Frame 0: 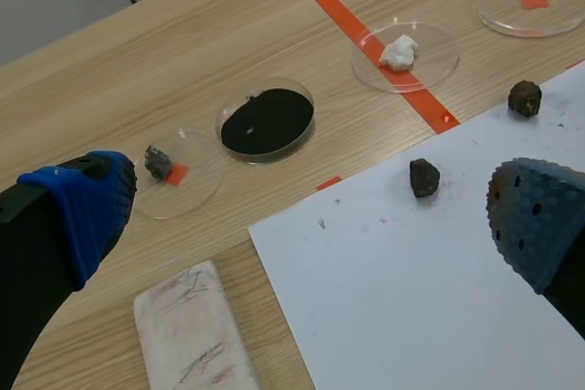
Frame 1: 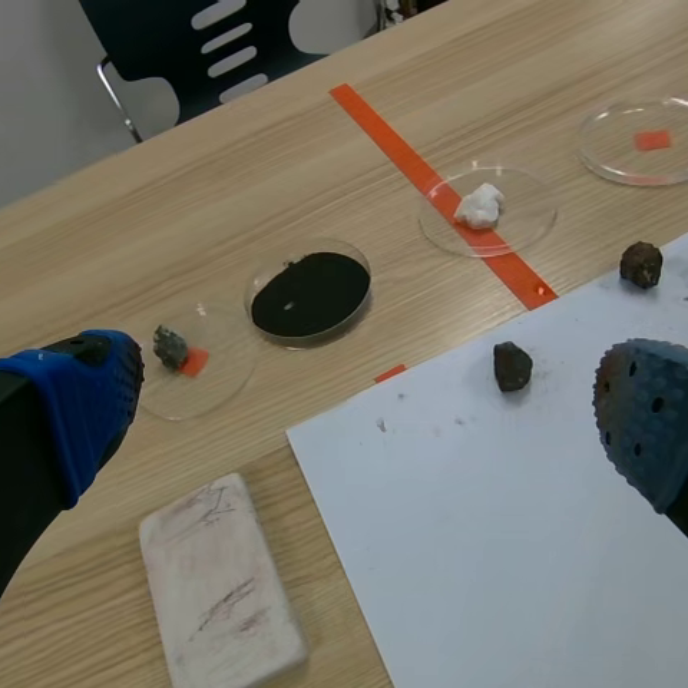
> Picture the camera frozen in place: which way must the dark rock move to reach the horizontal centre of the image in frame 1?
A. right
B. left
A. right
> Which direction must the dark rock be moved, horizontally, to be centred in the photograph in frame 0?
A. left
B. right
B. right
